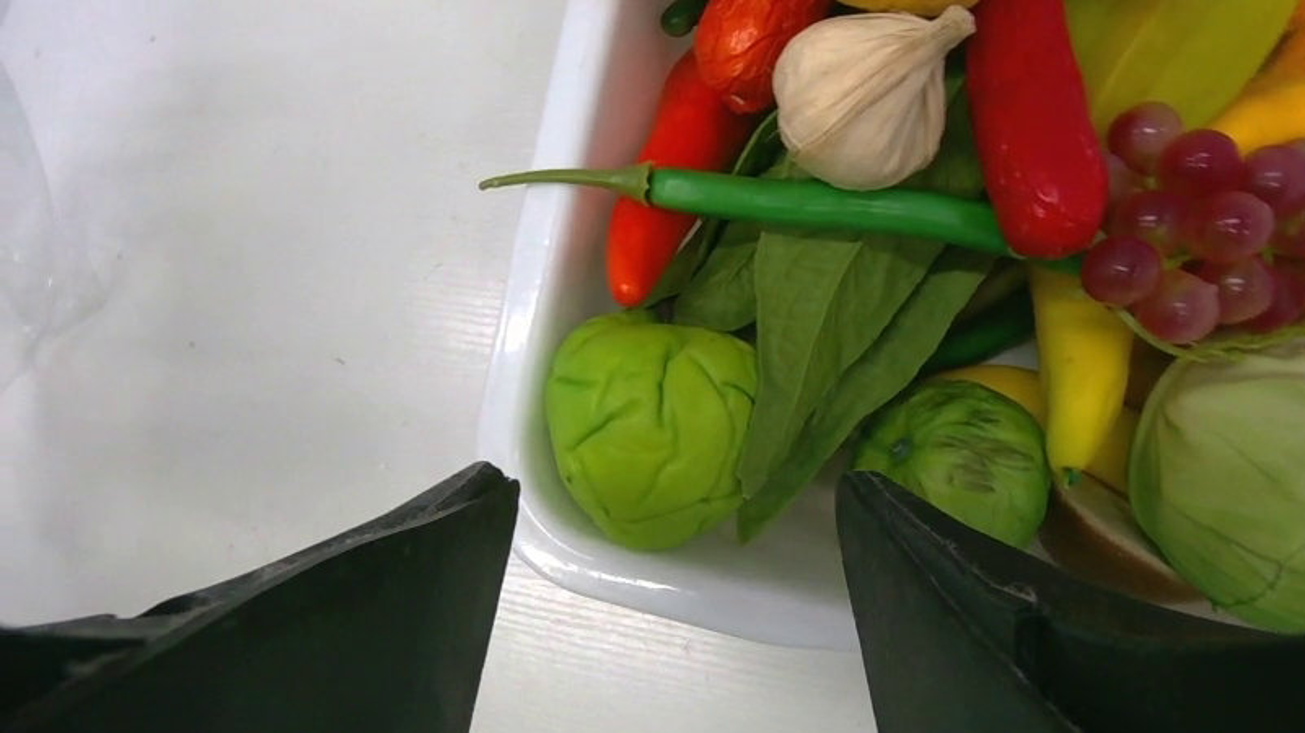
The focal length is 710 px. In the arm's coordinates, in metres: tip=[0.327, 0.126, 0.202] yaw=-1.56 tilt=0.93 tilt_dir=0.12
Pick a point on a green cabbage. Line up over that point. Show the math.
Green cabbage: pixel (649, 381)
Going straight down, the gripper lands at: (694, 464)
Offset right in the image ≈ -0.012 m
Offset up in the image ≈ 0.021 m
Image right, in the arm's axes = (cos(yaw), sin(yaw)) = (cos(-1.56), sin(-1.56)) = (0.011, -1.000)
Image up, in the arm's axes = (-sin(yaw), cos(yaw)) = (1.000, 0.011)
Move = offset right × image right + offset up × image up = -0.012 × (0.011, -1.000) + 0.021 × (1.000, 0.011) = (0.021, 0.012) m
Goal = tip + move = (0.327, 0.126) + (0.021, 0.012) = (0.348, 0.138) m
Length of the move = √(0.021² + 0.012²) = 0.024 m
Lined up before moving (within 0.02 m)? 0.024 ≥ 0.02, so no
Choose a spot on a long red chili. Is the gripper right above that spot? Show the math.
Long red chili: pixel (1028, 105)
Going straight down, the gripper lands at: (694, 464)
Offset right in the image ≈ 0.088 m
Offset up in the image ≈ 0.097 m
Image right, in the arm's axes = (cos(yaw), sin(yaw)) = (cos(-1.56), sin(-1.56)) = (0.011, -1.000)
Image up, in the arm's axes = (-sin(yaw), cos(yaw)) = (1.000, 0.011)
Move = offset right × image right + offset up × image up = 0.088 × (0.011, -1.000) + 0.097 × (1.000, 0.011) = (0.098, -0.087) m
Goal = tip + move = (0.327, 0.126) + (0.098, -0.087) = (0.425, 0.039) m
Length of the move = √(0.098² + (-0.087)²) = 0.131 m
Lined up (within 0.02 m)? 0.131 ≥ 0.02, so no
